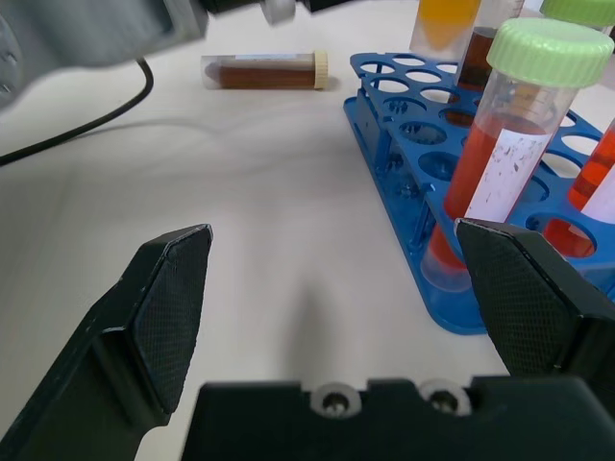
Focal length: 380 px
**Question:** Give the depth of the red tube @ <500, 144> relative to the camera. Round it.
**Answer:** ~0.13 m.

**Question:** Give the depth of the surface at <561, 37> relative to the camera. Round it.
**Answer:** ~0.11 m.

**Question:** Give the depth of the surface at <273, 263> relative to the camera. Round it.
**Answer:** ~0.20 m.

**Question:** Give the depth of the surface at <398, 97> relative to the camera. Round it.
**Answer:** ~0.25 m.

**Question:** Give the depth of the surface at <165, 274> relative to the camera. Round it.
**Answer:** ~0.07 m.

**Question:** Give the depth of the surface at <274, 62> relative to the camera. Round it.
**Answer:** ~0.34 m.

